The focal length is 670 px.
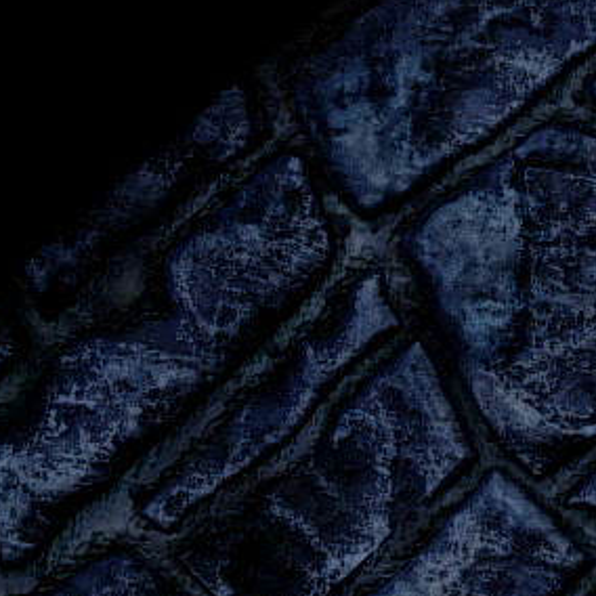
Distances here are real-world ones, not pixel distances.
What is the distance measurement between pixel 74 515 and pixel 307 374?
724mm

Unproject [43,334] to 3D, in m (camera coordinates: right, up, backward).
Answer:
(-0.69, -0.09, -1.96)

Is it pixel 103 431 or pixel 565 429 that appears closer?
pixel 565 429

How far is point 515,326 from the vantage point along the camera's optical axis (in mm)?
1827

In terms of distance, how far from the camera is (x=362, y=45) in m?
1.87

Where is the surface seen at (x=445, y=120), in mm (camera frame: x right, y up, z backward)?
(426, 512, -1844)

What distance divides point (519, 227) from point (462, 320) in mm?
306

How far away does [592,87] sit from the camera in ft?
5.91

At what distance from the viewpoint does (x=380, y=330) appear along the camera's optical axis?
6.12ft

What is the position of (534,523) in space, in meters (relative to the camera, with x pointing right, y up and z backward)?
(0.65, -0.61, -1.83)

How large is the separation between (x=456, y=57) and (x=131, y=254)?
1077mm

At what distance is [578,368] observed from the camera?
1.81 meters

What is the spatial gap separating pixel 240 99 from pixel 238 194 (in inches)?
10.7

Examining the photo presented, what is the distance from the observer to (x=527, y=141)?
1821mm

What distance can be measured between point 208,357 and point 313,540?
57cm

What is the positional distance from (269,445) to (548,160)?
1.11m

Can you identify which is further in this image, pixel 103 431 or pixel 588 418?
pixel 103 431

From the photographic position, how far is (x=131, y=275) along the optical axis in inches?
76.1

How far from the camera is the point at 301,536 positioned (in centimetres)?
189

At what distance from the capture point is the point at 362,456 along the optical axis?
187cm
